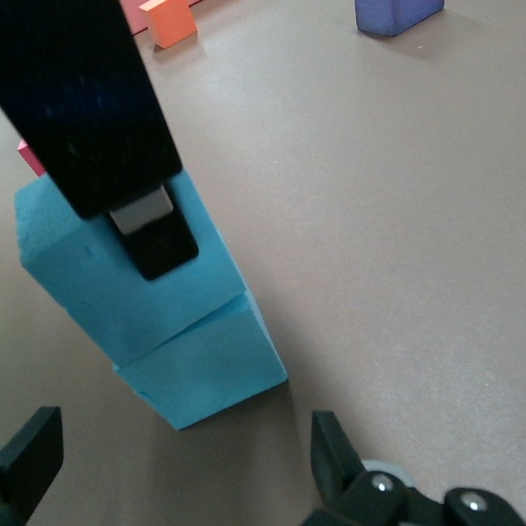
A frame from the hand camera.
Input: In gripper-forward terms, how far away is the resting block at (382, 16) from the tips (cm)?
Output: 27.5
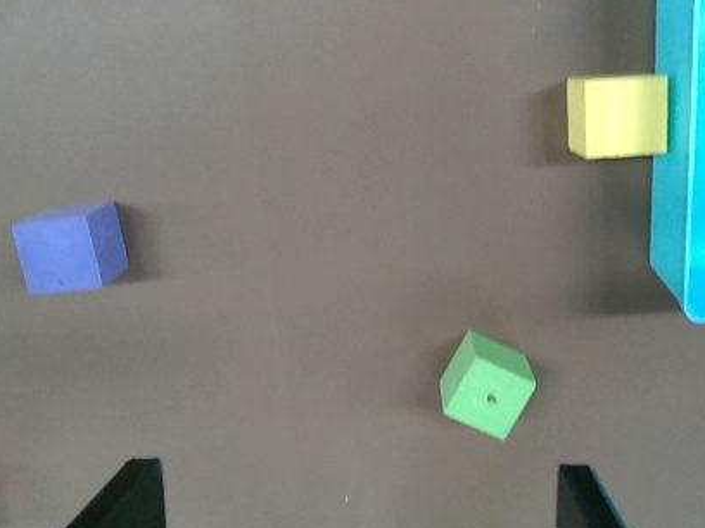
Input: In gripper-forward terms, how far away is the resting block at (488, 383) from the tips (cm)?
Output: 39.8
